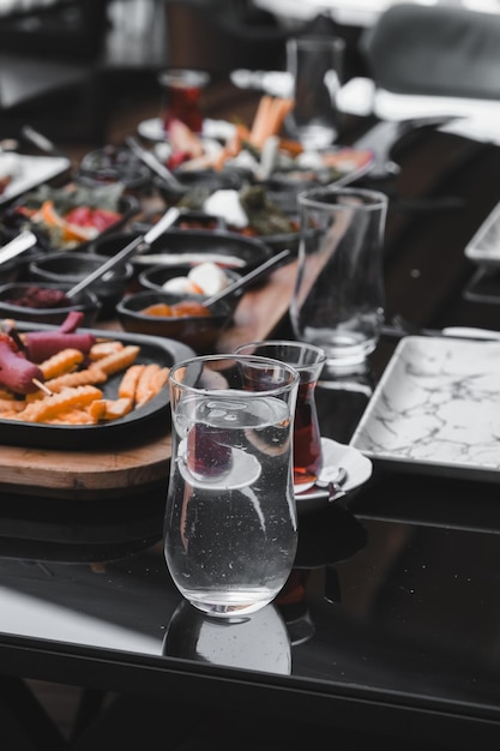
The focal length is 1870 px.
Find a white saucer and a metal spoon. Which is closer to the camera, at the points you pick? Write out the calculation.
White saucer: at (329, 466), depth ≈ 108.6 cm
Metal spoon: at (128, 251), depth ≈ 135.5 cm
Compare the depths: 108.6 < 135.5
Closer to the camera: white saucer
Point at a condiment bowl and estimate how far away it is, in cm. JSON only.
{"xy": [172, 324], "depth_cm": 125.8}
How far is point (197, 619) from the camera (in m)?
0.980
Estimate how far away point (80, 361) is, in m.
1.170
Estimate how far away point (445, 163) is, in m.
1.908
